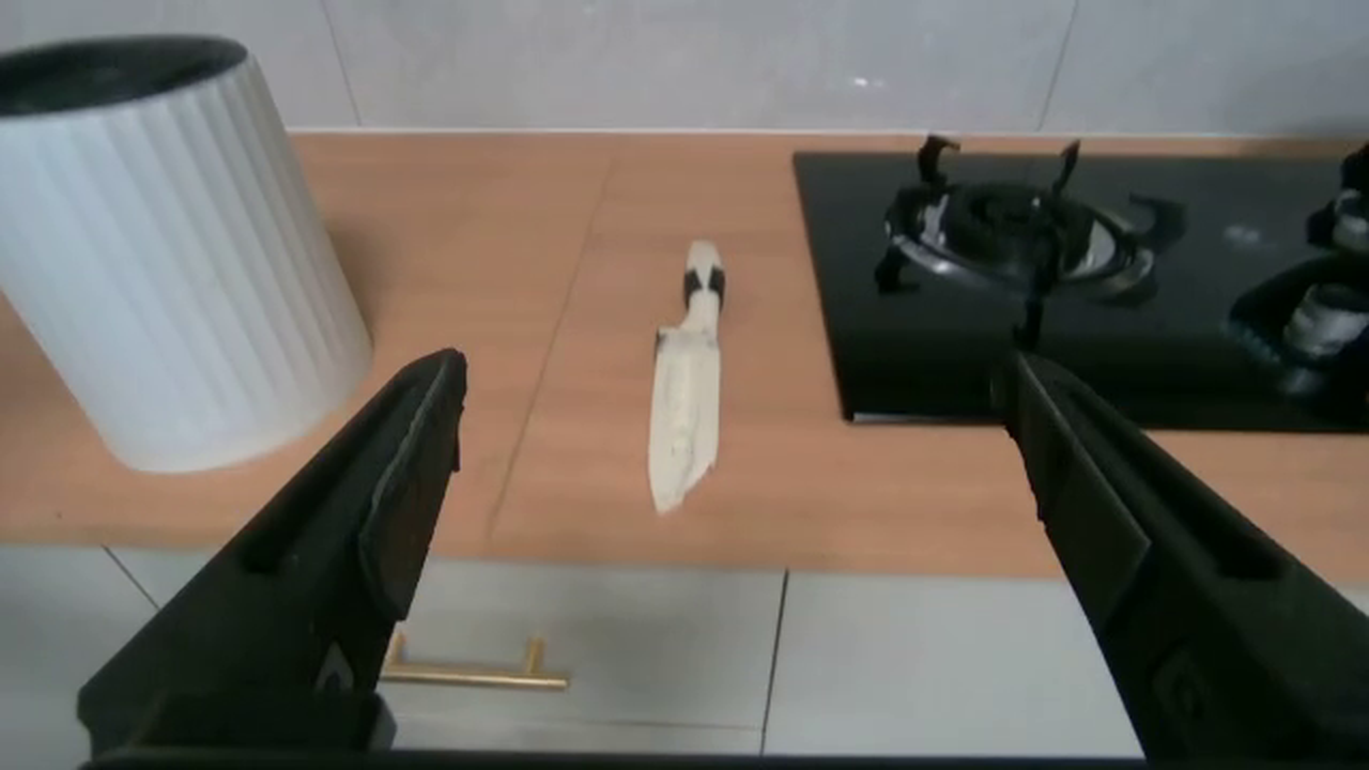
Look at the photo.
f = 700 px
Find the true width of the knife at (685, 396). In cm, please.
4.1 centimeters
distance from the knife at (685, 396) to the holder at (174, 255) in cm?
27.3 centimeters
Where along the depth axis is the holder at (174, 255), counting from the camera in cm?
34.4 centimeters
